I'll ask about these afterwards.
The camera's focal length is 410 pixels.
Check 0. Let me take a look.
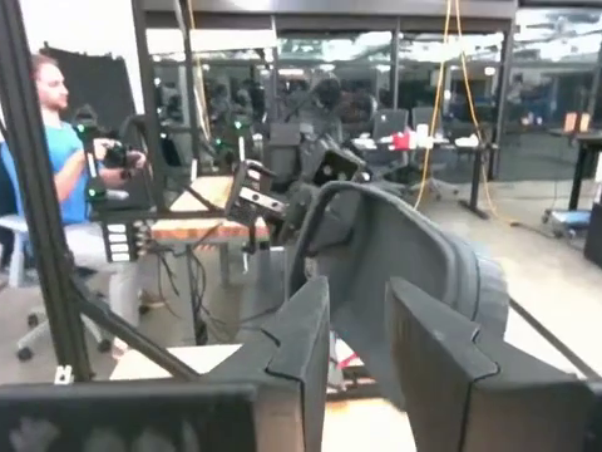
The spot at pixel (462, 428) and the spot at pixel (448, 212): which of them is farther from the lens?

It would be the spot at pixel (448, 212).

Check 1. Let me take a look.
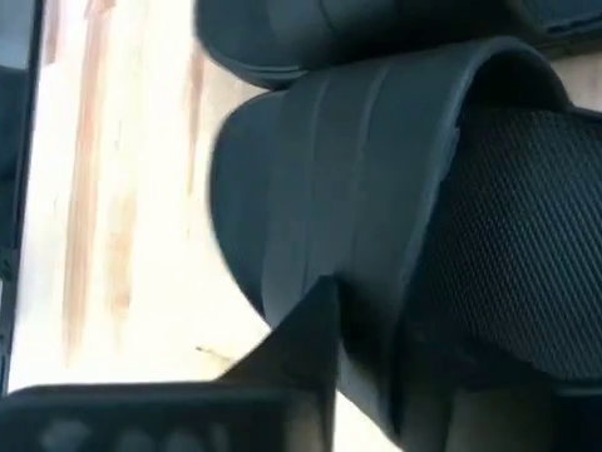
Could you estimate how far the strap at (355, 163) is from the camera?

It's 11 cm away.

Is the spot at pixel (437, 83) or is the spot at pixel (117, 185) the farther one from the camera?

My answer is the spot at pixel (117, 185).

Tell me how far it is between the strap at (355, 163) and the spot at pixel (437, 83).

approx 3 cm

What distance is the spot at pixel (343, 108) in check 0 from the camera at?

466 cm from the camera.

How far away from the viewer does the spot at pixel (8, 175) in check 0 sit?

That's 199 cm.

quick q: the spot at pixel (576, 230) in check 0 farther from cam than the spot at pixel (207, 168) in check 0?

yes

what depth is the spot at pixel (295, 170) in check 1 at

Close to 13 cm.

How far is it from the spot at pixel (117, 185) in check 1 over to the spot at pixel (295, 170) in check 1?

About 18 cm, straight-line.

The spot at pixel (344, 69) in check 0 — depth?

The depth is 456 cm.

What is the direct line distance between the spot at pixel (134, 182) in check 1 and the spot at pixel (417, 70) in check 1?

It's about 20 cm.

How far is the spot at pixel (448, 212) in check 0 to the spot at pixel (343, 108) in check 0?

Estimated: 175 cm.

